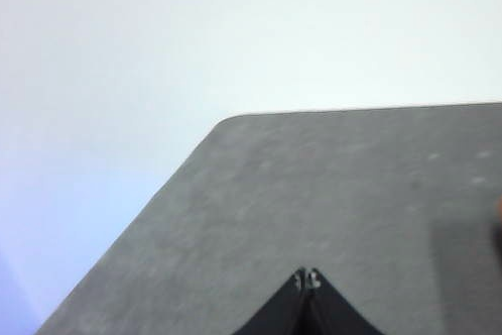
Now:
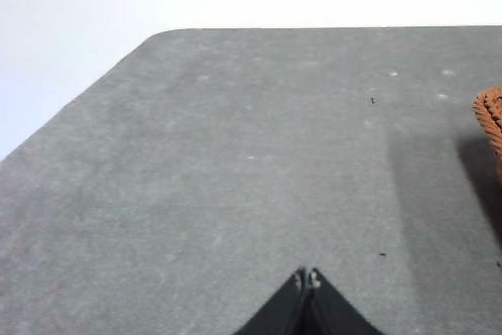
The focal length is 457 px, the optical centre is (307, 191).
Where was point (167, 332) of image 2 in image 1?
out of view
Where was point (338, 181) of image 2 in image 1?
[385, 268]
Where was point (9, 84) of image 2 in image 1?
[99, 163]
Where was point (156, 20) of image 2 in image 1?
[223, 108]
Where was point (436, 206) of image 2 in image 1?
[472, 294]
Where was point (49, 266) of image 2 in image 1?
out of view
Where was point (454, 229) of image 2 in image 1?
[487, 318]
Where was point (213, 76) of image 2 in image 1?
[274, 162]
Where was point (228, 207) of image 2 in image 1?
hidden
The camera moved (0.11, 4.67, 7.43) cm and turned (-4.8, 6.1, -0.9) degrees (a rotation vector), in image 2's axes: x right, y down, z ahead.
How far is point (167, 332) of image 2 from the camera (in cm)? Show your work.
In image 1: out of view, so can't triangulate
Depth ≈ 25.7 cm
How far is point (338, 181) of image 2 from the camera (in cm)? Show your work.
In image 1: (385, 268)
Lens distortion: small
Corrected for the turn = (385, 268) rotated by (4.8, -6.1, 0.9) degrees = (334, 229)
Shift in y = 229 − 181 = 48 px
Pixels from centre = 229 − 191 = 38 px
Depth = (focal length × move down − pixels from centre × move ahead) ÷ shift = (457 × 4.67 − 38 × 7.43) ÷ 48 = (2134.19 − 282.34) ÷ 48 = 1851.85 ÷ 48 = 38.6 cm
